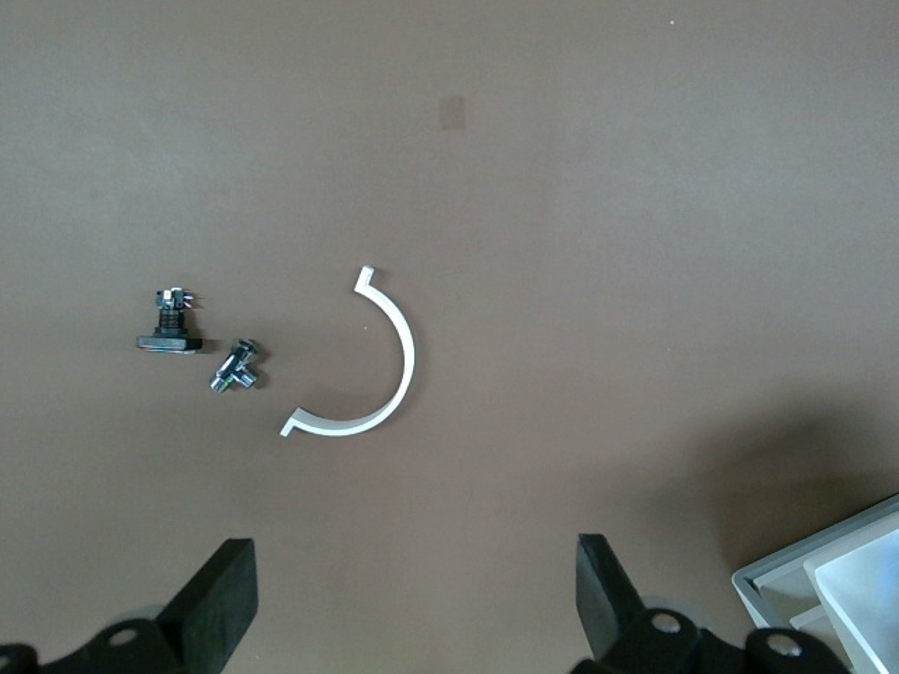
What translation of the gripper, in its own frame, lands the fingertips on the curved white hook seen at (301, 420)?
left by 14.5 centimeters / down by 5.0 centimeters / forward by 38.3 centimeters
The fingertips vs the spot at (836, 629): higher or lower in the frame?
higher
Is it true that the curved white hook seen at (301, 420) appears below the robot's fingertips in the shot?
no
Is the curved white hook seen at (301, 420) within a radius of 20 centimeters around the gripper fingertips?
no
